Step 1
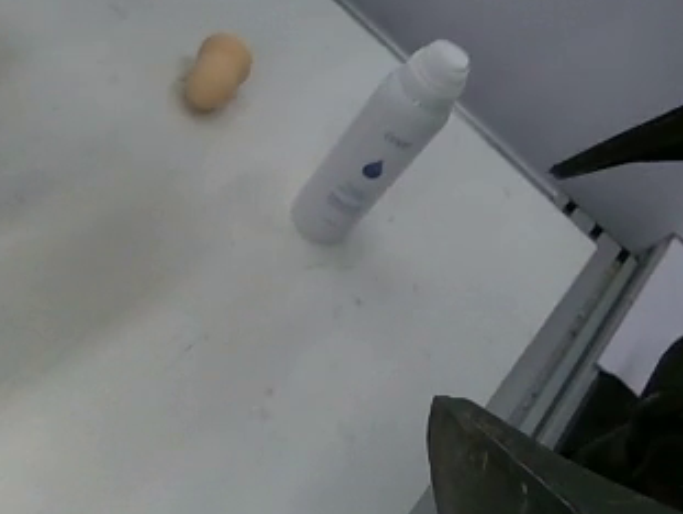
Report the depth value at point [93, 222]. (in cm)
49.2
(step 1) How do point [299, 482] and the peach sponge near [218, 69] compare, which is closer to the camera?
point [299, 482]
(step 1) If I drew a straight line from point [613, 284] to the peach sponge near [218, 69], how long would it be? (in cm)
36.1
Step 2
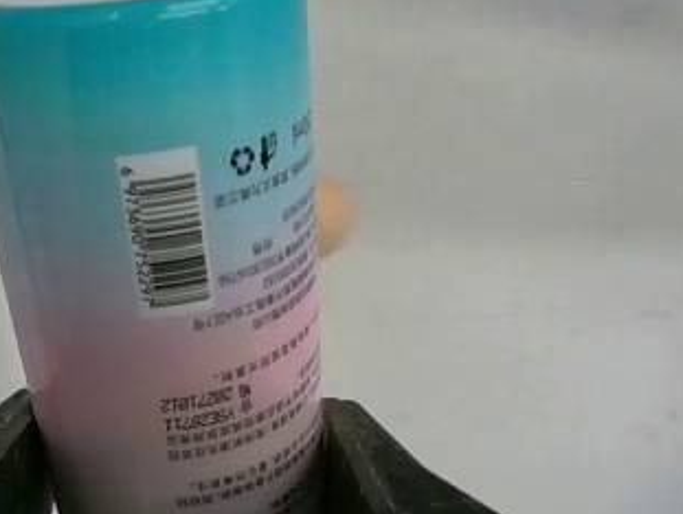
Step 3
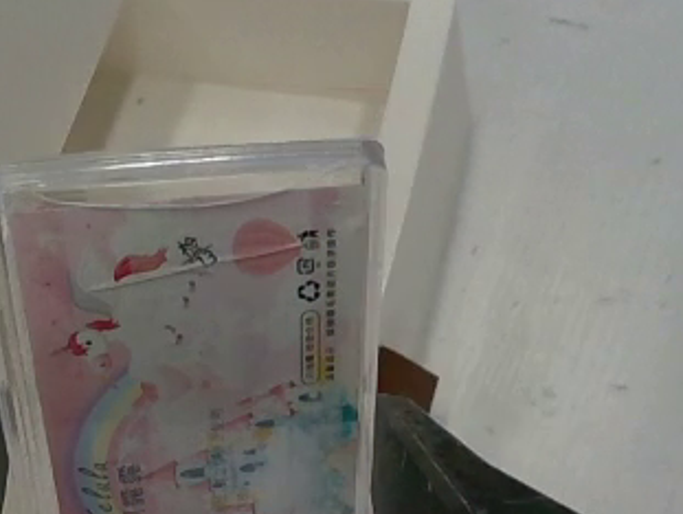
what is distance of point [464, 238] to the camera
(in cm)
32.4
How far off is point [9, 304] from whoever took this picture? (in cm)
12.2
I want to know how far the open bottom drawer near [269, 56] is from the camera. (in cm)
33.2
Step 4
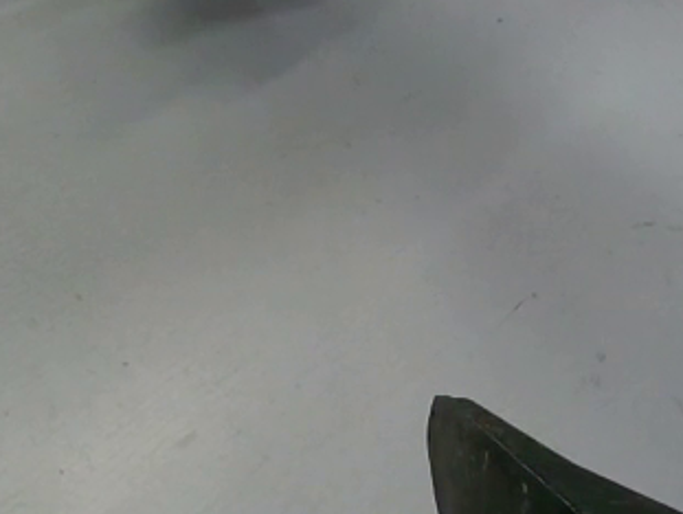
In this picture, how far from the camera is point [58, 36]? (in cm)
45.4
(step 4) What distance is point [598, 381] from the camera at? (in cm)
47.6
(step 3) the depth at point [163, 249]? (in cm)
12.2
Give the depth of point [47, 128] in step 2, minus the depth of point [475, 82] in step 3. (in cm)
-25.3
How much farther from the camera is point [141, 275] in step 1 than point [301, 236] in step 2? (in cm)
37.7
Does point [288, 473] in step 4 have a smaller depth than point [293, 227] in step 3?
Nope.
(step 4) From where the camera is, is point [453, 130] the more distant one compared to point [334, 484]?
Yep.
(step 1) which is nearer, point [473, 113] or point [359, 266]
point [359, 266]
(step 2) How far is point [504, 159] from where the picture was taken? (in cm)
35.0
